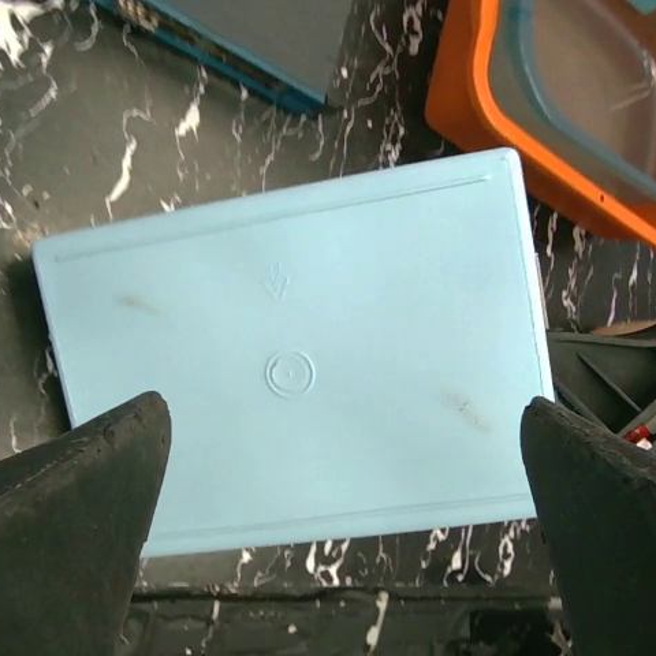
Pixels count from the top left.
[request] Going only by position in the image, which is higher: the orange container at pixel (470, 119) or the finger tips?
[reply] the orange container at pixel (470, 119)
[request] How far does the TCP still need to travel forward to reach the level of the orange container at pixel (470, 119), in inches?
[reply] 15.1 inches
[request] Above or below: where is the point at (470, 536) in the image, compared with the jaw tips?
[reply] below
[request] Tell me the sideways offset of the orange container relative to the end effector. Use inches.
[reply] 4.1 inches to the right
